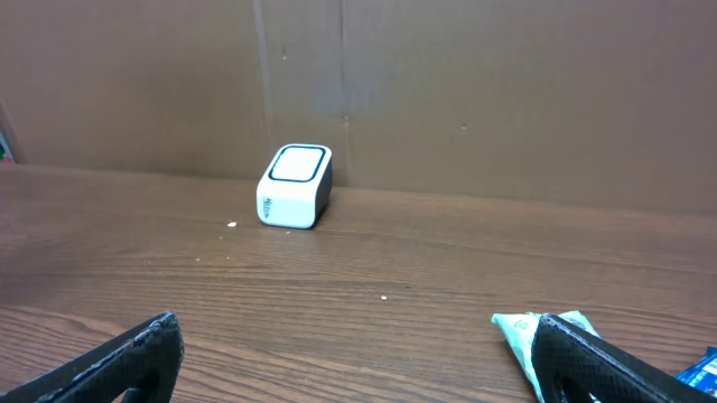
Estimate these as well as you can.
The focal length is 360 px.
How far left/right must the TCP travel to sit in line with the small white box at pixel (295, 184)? 0.088 m left.
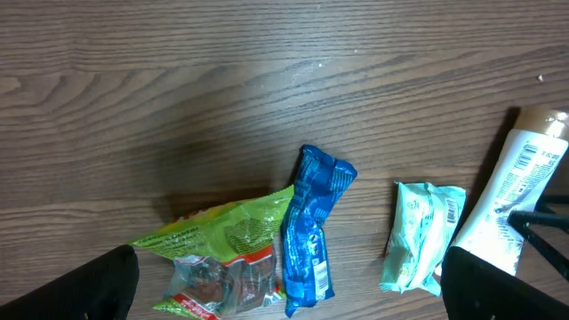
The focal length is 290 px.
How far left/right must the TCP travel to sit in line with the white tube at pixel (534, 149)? 0.248 m right.
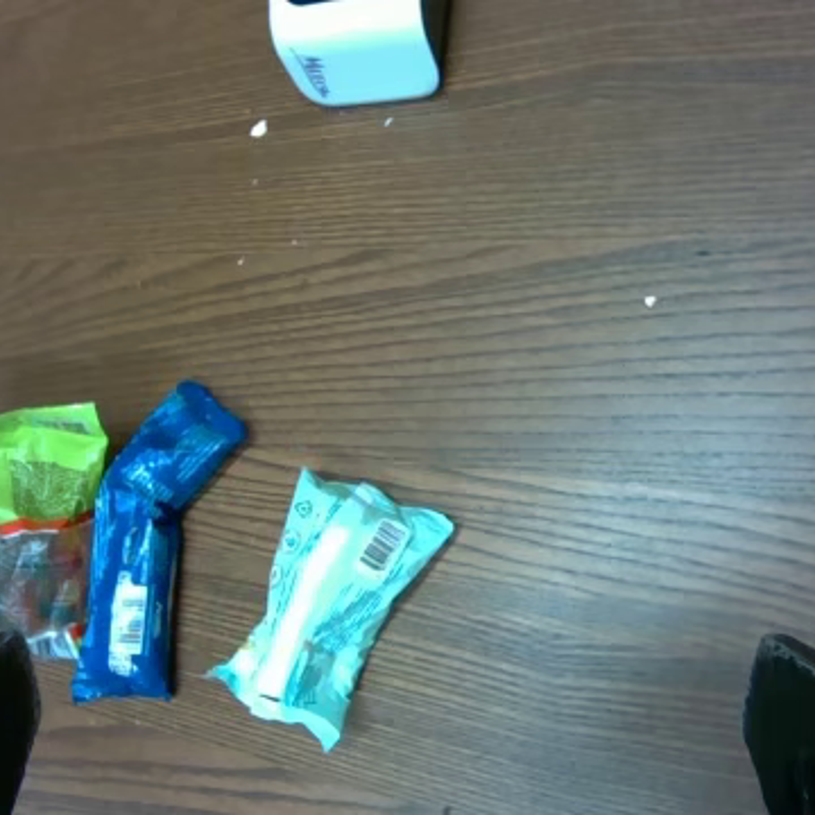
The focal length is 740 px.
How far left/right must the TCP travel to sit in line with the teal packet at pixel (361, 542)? 0.014 m left.
